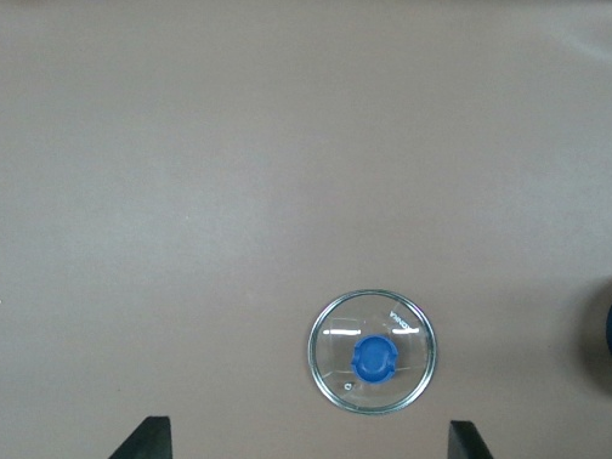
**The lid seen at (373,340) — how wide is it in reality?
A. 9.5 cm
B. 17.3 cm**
B. 17.3 cm

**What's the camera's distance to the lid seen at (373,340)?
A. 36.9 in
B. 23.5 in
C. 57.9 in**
B. 23.5 in

